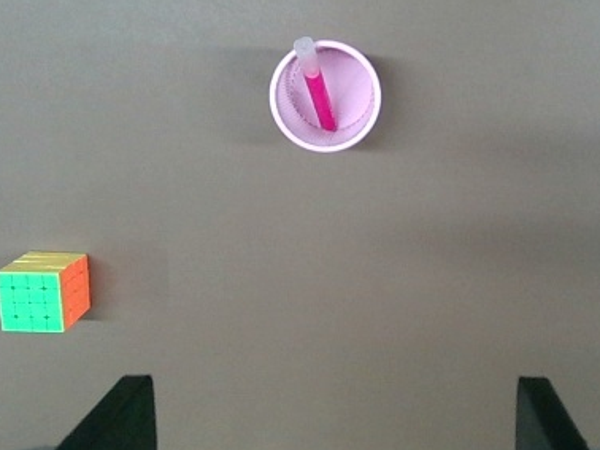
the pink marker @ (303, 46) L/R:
left
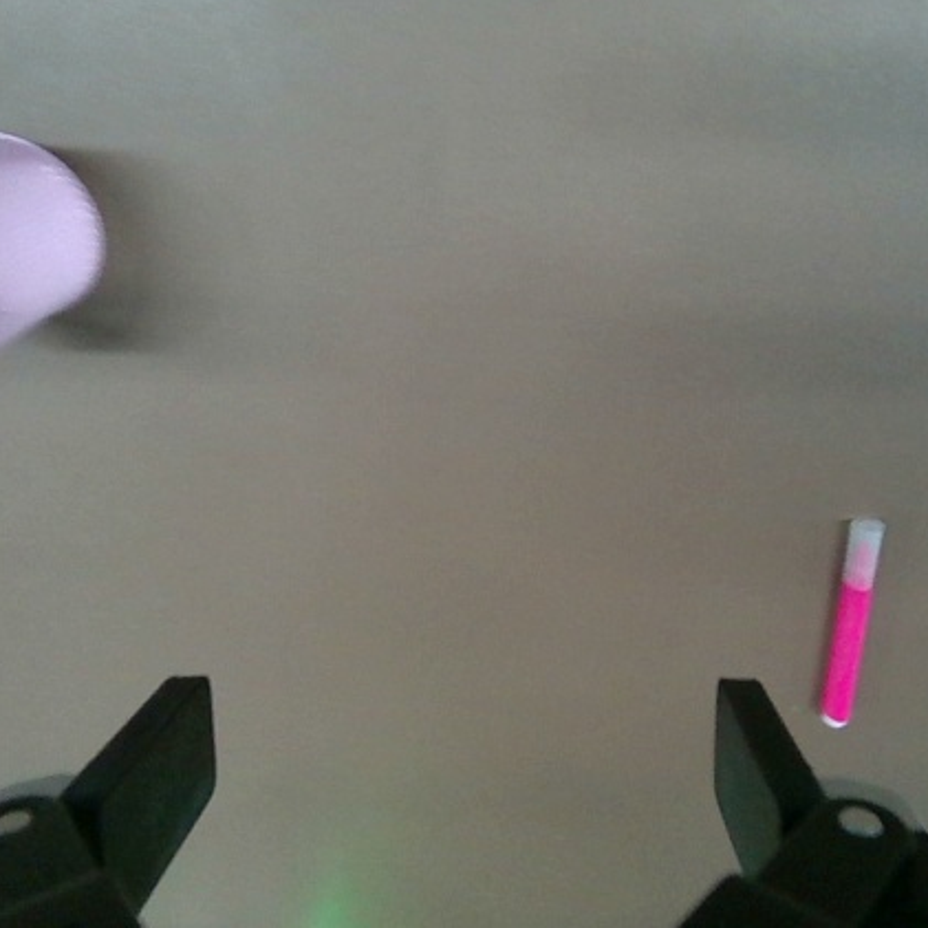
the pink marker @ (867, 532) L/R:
right
